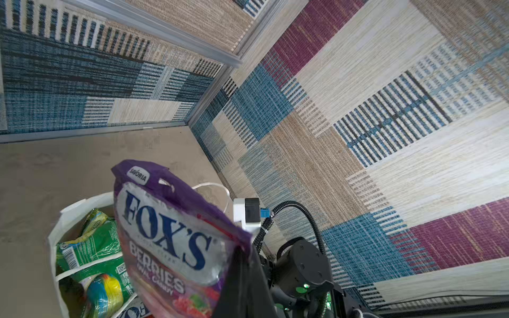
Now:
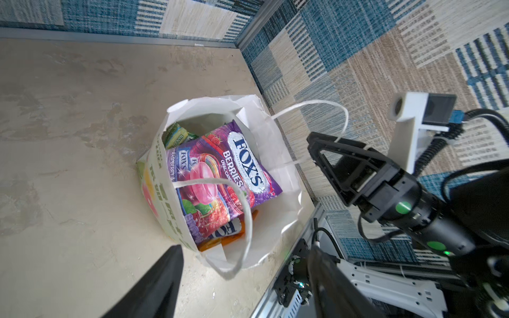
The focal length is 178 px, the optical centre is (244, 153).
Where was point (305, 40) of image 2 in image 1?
[237, 118]
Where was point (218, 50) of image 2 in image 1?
[167, 129]
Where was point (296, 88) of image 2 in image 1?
[238, 154]
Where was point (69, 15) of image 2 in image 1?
[14, 122]
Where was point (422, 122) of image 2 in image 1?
moved
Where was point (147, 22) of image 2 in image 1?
[94, 117]
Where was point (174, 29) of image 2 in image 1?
[122, 119]
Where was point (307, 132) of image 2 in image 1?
[253, 191]
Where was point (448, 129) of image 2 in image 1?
moved
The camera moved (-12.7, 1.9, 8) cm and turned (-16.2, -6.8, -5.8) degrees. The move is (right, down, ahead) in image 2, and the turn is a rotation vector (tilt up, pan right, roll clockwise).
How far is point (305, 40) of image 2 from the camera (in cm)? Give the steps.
Same point in image 1: (237, 118)
Lens distortion: small, but non-square pixels can throw off triangulation
Depth by eye ≈ 61.6 cm
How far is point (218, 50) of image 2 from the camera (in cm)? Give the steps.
Same point in image 1: (167, 129)
Lens distortion: small, but non-square pixels can throw off triangulation
Depth by eye ≈ 65.8 cm
